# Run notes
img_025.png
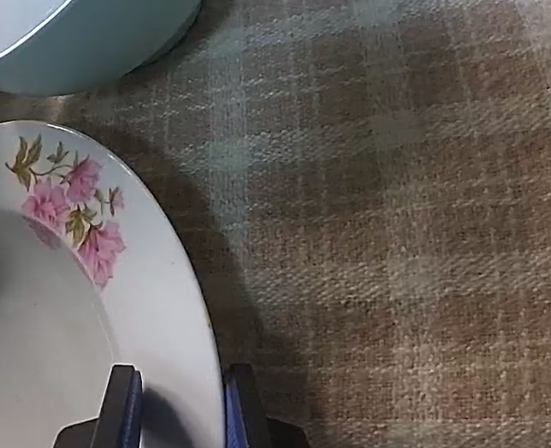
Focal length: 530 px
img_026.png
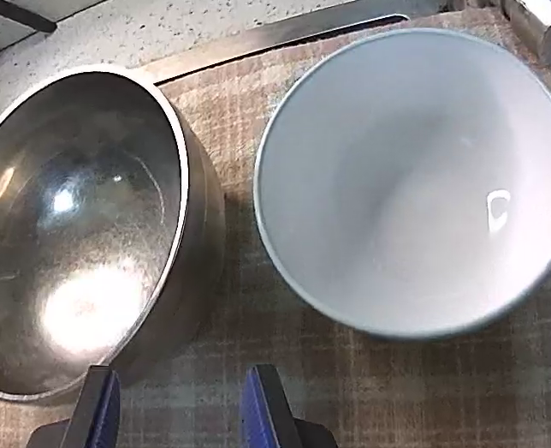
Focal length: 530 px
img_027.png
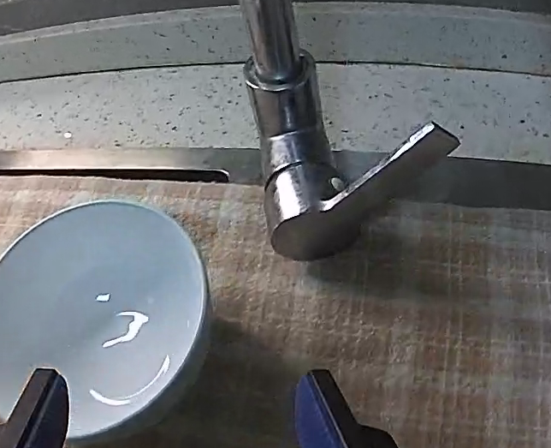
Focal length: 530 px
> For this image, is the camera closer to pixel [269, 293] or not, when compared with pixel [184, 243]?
No.
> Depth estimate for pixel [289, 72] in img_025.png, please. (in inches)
6.0
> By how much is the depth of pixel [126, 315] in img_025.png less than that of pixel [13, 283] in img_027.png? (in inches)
3.6
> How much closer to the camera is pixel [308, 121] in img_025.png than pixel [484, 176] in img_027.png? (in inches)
6.6
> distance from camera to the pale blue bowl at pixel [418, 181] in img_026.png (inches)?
7.8
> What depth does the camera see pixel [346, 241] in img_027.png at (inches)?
10.0
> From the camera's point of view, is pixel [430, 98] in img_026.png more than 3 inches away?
Yes.
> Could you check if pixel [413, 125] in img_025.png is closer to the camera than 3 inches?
No.
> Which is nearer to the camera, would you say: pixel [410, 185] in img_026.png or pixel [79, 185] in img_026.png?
pixel [410, 185] in img_026.png
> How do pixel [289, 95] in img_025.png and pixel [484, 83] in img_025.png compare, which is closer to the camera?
pixel [484, 83] in img_025.png
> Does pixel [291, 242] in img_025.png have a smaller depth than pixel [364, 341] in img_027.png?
Yes.
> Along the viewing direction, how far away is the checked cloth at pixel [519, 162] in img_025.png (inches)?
4.9
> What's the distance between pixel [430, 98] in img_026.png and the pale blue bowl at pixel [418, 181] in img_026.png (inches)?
1.2
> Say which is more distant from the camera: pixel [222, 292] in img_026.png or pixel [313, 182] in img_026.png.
pixel [222, 292] in img_026.png
